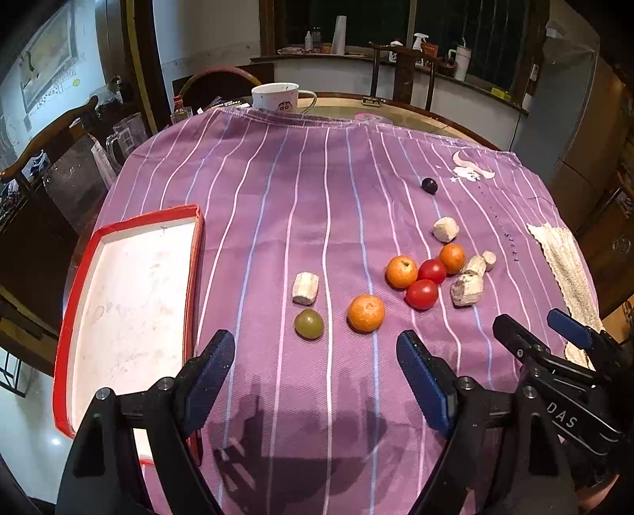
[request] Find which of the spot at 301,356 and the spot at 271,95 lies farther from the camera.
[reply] The spot at 271,95.
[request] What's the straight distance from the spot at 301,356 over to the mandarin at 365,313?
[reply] About 6.9 cm.
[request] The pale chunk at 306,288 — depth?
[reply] About 22.7 cm.
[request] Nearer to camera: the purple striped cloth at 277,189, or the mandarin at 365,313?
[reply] The mandarin.
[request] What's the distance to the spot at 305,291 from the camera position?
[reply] About 22.6 cm.
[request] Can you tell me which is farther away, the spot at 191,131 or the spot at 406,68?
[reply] The spot at 406,68.
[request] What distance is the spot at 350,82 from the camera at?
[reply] About 121.9 cm.
